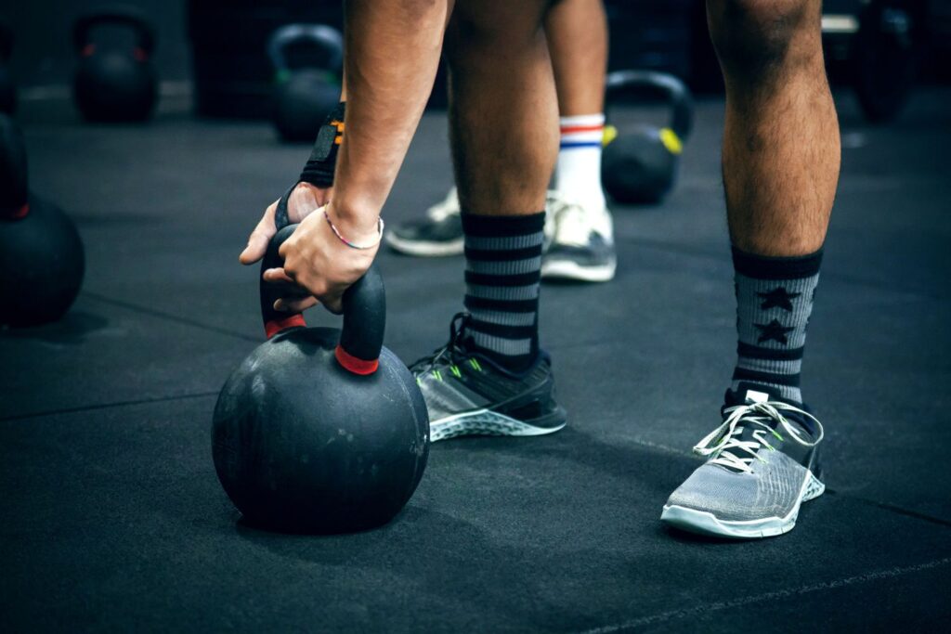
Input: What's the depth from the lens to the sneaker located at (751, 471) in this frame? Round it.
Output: approximately 1.8 m
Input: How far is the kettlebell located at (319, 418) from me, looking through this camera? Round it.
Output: approximately 1.7 m
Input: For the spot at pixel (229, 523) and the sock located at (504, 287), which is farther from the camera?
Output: the sock located at (504, 287)
